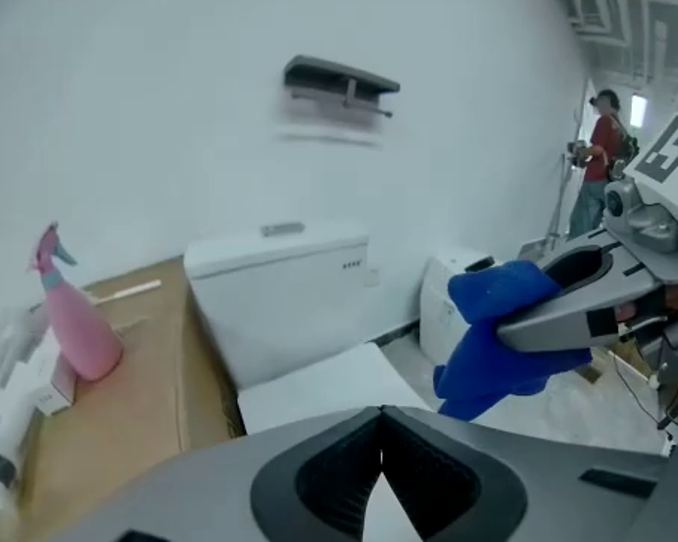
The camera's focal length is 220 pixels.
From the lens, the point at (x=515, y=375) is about 118 millimetres away.
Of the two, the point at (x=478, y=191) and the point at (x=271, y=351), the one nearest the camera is the point at (x=271, y=351).
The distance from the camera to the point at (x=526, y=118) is 975 millimetres.
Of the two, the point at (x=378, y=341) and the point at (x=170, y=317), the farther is the point at (x=378, y=341).
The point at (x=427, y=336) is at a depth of 1034 millimetres.
